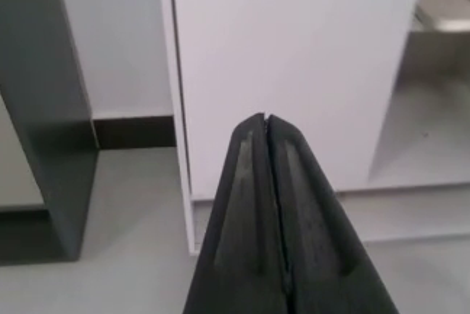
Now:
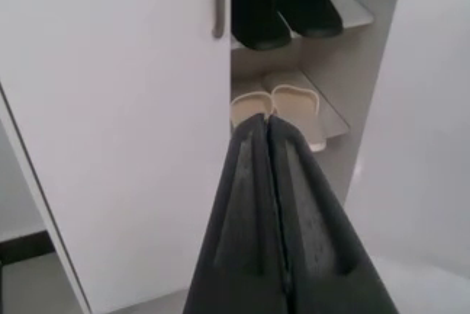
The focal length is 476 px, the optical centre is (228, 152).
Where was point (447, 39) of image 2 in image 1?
out of view
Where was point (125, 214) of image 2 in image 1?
[272, 49]
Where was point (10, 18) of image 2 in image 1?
out of view
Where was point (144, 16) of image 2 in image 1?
out of view
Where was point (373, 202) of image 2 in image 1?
out of view
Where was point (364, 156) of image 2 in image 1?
out of view
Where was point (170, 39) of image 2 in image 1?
out of view
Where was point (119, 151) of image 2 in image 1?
out of view
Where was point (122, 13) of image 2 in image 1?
out of view
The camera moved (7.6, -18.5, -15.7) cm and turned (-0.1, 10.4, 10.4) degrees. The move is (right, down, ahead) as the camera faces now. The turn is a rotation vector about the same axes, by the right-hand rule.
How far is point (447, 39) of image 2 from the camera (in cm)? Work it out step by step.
In image 1: out of view, so can't triangulate
Estimated depth ~ 59.4 cm
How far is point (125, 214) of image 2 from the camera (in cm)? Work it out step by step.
In image 1: (272, 49)
Lens distortion: small
Without the rotation = (272, 49) rotated by (0.1, -10.4, -10.4) degrees = (166, 49)
Parallax in y = 49 - 214 = -165 px
Pixels from centre = 49 - 152 = -103 px
Depth = (focal length * move down - pixels from centre * move ahead) / parallax = (476 * (-18.5) - (-103) * (-15.7)) / (-165) = (-8806 - 1617.1) / (-165) = -10423.1 / (-165) = 63.2 cm
